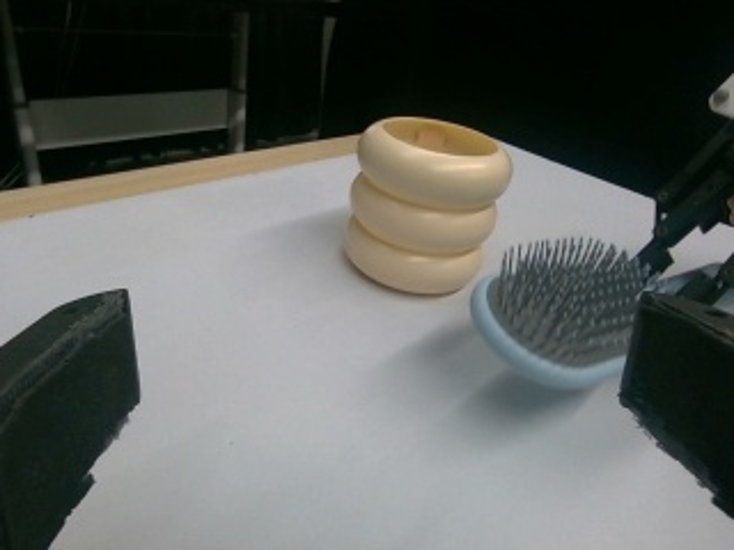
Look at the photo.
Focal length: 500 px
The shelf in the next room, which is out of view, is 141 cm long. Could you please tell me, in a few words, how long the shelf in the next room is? 141 cm
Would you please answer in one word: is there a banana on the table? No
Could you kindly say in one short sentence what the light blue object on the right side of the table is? It is a hairbrush with grey bristles.
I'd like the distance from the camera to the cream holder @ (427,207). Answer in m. Estimated at 0.309 m.
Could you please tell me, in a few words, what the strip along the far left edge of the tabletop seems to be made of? Light-coloured wood
